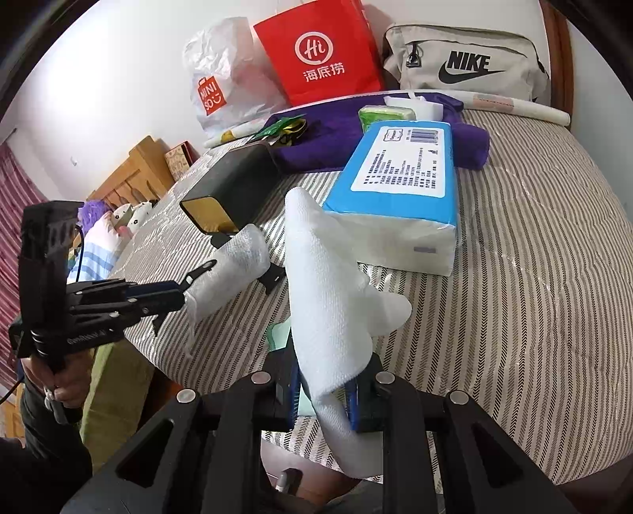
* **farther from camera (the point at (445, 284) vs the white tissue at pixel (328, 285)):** The point at (445, 284).
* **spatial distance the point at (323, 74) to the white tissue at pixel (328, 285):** 54.6 cm.
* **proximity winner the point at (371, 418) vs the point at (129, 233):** The point at (371, 418).
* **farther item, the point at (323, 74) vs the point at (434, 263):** The point at (323, 74).
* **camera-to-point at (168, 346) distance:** 20.9 cm.
